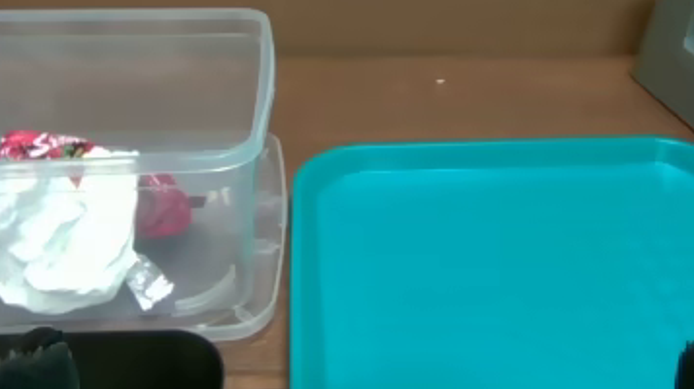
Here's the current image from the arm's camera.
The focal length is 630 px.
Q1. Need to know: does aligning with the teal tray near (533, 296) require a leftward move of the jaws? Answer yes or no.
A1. No.

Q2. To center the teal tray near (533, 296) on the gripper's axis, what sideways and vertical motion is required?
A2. 8.5 centimeters to the right / 15.5 centimeters down.

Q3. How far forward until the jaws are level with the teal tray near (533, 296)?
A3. Approx. 20.0 centimeters.

